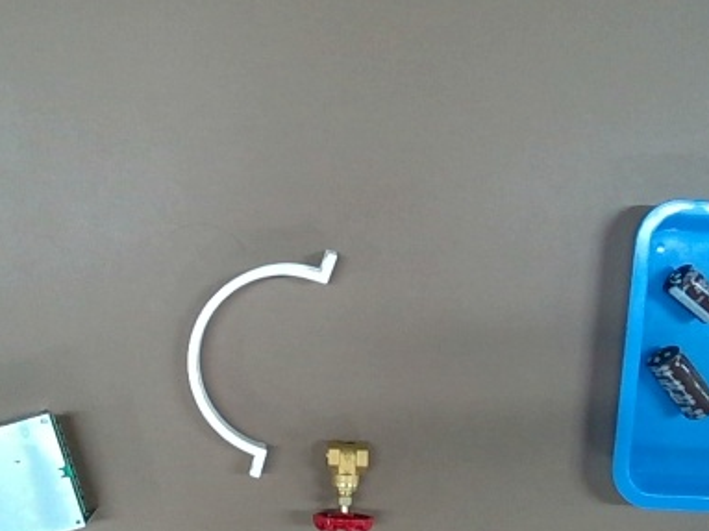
Query: How far does the camera sit from the point at (332, 278)?
A: 61cm
B: 28cm
Result: A: 61cm
Query: Give me the range from the camera to the point at (335, 104).
A: 61cm
B: 9cm
C: 17cm
D: 33cm
Result: A: 61cm
Query: Depth of the point at (204, 74) from the viewer?
A: 29cm
B: 260cm
C: 125cm
D: 60cm
Result: D: 60cm
Query: The point at (4, 52) is how far from the camera?
A: 97cm
B: 58cm
C: 274cm
D: 163cm
Result: B: 58cm
Query: Find the distance between the point at (606, 346) and the camera.
A: 64cm
B: 36cm
Result: A: 64cm
Query: How far off is the point at (661, 169) from whoever took this picture?
A: 65cm
B: 18cm
C: 123cm
D: 34cm
Result: A: 65cm
